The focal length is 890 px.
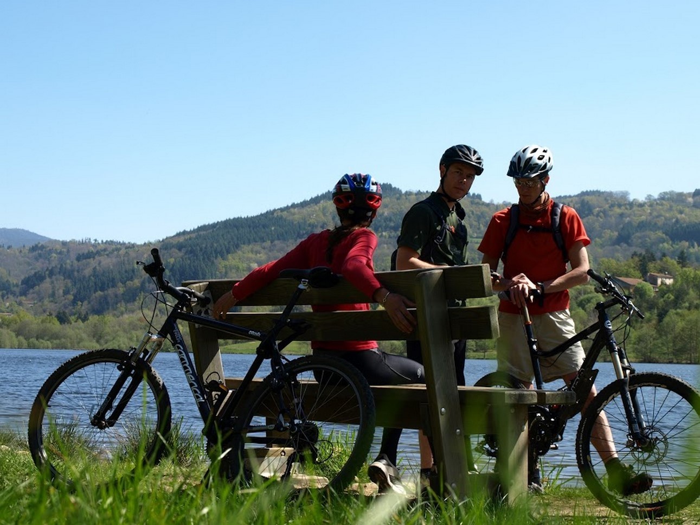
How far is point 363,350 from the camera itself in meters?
4.86

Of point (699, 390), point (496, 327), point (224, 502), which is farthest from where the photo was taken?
point (496, 327)

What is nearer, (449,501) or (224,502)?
(224,502)

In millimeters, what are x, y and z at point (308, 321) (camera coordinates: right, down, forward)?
(-229, 330, 4969)

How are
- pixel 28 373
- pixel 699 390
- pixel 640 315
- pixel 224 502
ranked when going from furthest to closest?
pixel 28 373
pixel 640 315
pixel 699 390
pixel 224 502

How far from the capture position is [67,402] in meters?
5.41

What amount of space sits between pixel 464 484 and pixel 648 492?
47.5 inches

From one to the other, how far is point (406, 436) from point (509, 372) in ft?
33.4

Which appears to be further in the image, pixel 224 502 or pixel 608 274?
pixel 608 274

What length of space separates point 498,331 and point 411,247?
103 centimetres

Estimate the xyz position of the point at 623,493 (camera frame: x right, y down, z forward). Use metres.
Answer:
(1.51, 1.28, 4.95)

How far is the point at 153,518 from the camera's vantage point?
255 centimetres

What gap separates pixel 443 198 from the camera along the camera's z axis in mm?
5578

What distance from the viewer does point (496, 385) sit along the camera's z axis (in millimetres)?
5758

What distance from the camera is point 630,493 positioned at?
196 inches

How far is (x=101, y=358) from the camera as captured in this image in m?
5.18

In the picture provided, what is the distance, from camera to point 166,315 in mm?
5094

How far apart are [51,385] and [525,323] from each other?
9.25 ft

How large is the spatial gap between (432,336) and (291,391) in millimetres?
802

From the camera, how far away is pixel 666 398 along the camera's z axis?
498cm

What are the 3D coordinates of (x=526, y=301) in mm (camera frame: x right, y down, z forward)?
(1052, 231, 5340)

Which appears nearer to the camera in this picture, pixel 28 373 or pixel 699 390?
pixel 699 390

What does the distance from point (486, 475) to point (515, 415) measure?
379 mm
